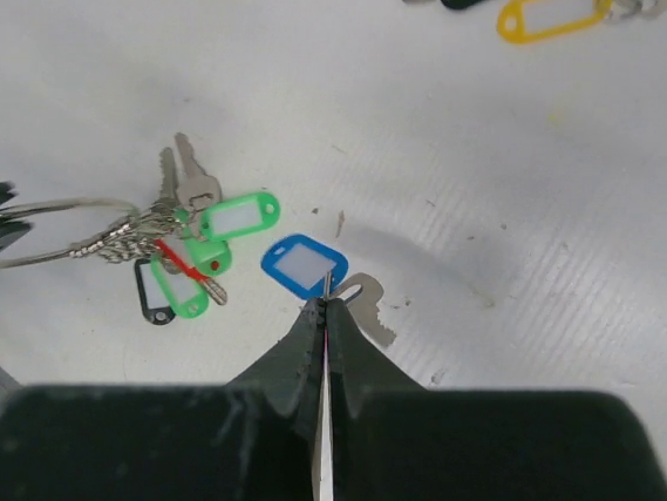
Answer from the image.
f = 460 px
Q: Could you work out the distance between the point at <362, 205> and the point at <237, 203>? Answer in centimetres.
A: I get 7.8 cm.
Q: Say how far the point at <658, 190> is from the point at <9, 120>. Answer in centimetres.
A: approx 41.4 cm
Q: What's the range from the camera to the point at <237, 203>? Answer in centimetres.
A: Looks like 27.4 cm.
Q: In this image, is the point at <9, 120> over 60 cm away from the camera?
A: no
